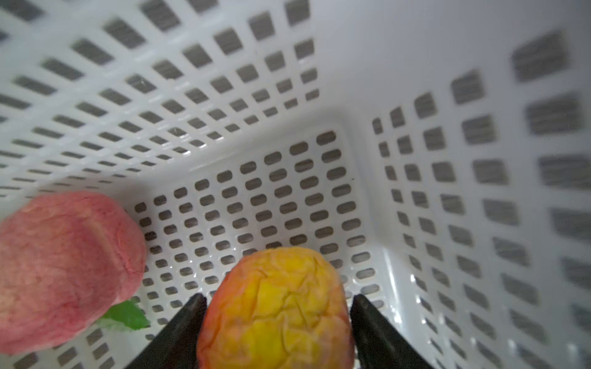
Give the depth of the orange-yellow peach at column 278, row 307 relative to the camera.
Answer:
7.2cm.
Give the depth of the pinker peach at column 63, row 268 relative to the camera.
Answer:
8.8cm.
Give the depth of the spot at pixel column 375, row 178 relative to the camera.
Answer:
10.9cm.
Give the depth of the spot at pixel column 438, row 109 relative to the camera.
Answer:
6.5cm.
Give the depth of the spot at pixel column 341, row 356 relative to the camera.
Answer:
7.0cm.
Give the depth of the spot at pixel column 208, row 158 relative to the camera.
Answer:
12.5cm.
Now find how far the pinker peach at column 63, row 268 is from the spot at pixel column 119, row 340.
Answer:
9.6cm.
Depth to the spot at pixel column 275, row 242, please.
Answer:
12.7cm.
